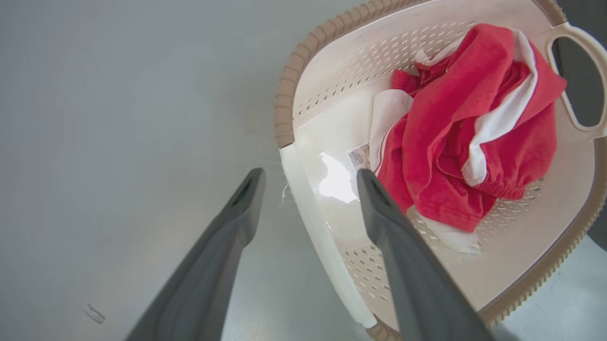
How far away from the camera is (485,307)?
16.5cm

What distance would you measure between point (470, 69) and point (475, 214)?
13.0 centimetres

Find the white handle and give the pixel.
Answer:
[308,209]

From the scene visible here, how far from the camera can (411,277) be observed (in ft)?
0.21

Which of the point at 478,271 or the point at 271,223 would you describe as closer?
the point at 478,271

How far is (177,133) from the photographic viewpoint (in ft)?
0.81

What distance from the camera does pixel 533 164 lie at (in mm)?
200

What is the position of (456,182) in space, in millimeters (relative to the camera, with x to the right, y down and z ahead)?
(143, 18, 214)

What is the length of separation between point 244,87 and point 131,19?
0.14 m

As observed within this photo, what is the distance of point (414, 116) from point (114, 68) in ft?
0.99

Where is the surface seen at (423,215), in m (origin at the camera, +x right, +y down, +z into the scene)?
(0.119, 0.052, 0.228)

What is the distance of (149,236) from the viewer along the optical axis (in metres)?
0.23

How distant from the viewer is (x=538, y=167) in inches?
7.89

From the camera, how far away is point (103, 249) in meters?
0.22

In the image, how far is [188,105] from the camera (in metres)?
0.25

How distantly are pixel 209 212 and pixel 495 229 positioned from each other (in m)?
0.29

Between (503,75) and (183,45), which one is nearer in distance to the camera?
(503,75)

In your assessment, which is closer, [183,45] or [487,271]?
[487,271]
